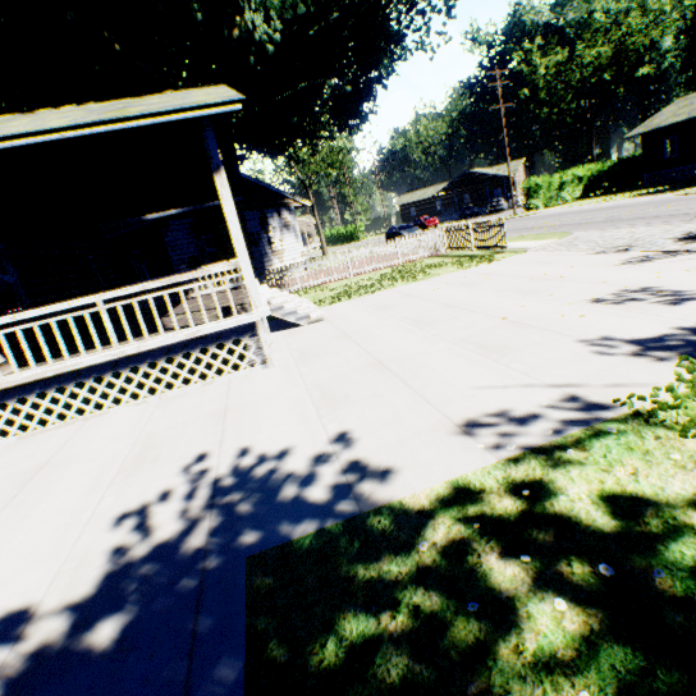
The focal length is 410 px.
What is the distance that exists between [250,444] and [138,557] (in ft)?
5.50

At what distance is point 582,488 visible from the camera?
9.91 ft

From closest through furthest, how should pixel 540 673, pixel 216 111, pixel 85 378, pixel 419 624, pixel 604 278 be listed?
pixel 540 673 → pixel 419 624 → pixel 216 111 → pixel 85 378 → pixel 604 278

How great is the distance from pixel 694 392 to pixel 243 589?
13.6 feet

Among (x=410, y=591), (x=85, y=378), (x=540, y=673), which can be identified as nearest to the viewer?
(x=540, y=673)

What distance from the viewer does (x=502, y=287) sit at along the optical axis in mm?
9909

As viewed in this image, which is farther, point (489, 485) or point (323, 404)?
point (323, 404)

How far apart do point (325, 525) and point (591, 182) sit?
4434cm

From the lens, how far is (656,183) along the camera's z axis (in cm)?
3431

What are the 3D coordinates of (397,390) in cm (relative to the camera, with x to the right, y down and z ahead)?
(65, 56, 545)

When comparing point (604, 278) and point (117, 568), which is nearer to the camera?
point (117, 568)

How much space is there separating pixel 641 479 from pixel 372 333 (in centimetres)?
594

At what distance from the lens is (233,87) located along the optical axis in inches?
576

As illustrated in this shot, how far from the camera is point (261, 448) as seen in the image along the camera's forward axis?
4790mm

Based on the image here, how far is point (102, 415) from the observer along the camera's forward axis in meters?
7.39

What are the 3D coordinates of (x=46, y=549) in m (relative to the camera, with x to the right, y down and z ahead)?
(-2.76, 1.83, 3.89)

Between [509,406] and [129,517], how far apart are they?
3.97 meters

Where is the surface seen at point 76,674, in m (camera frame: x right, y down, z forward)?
(-1.62, 1.94, 2.58)

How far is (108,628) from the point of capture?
2847 mm

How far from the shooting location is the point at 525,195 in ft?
121

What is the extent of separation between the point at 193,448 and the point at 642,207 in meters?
23.1

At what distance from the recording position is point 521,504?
3010 millimetres
